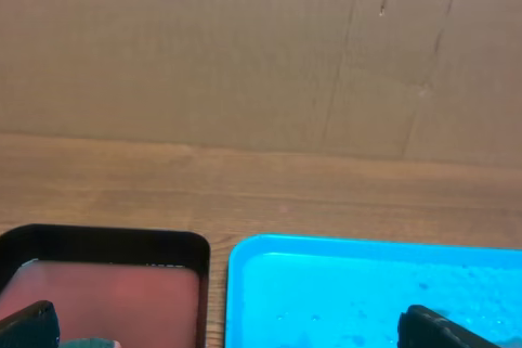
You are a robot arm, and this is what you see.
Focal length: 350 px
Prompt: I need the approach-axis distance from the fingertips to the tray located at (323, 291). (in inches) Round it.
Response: 7

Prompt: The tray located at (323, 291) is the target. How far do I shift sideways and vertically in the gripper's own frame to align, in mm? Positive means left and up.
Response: [-89, -155]

